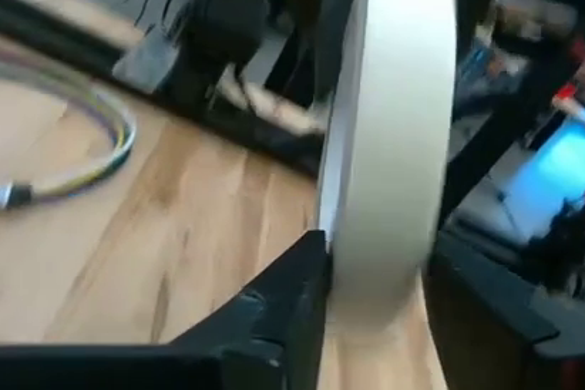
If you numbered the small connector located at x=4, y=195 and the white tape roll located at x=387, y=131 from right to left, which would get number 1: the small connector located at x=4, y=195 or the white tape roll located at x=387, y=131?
the white tape roll
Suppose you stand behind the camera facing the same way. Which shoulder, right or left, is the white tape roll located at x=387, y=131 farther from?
left
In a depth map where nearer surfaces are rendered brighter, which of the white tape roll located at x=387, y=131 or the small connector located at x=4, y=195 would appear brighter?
the white tape roll
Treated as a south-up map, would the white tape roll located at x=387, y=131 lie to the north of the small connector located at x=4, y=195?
no
